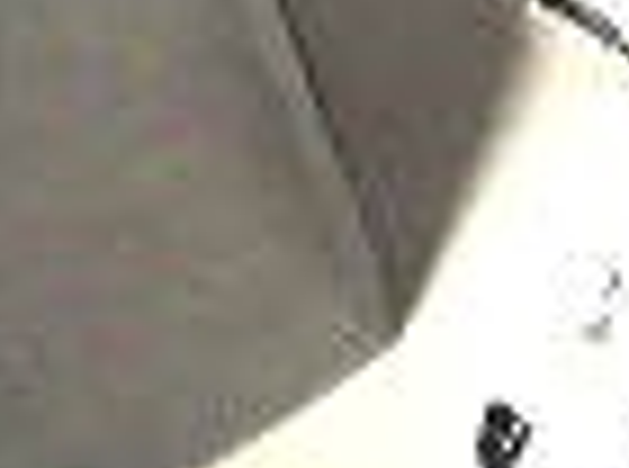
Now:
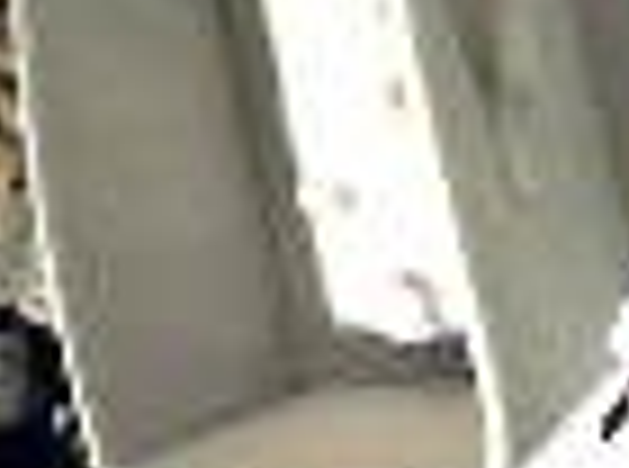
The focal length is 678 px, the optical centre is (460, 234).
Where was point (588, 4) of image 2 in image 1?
out of view
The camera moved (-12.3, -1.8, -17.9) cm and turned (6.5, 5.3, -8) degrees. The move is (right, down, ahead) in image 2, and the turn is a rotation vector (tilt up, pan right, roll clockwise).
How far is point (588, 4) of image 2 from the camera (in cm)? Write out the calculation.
Match in image 1: out of view, so can't triangulate
Depth ≈ 33.0 cm
